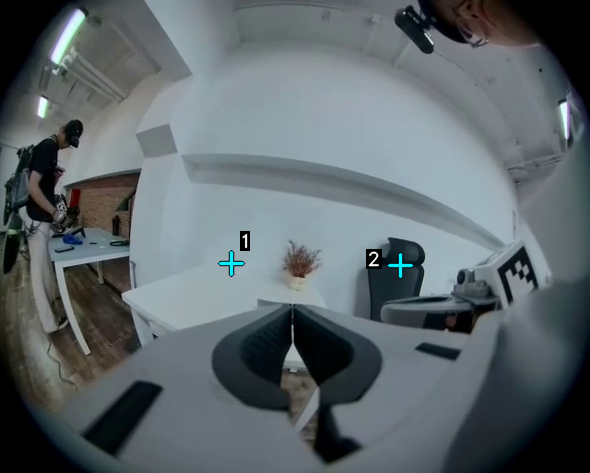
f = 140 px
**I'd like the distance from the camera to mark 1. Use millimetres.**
approx. 898 millimeters

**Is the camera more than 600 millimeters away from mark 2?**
yes

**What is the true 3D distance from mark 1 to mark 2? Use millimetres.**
approx. 1178 millimeters

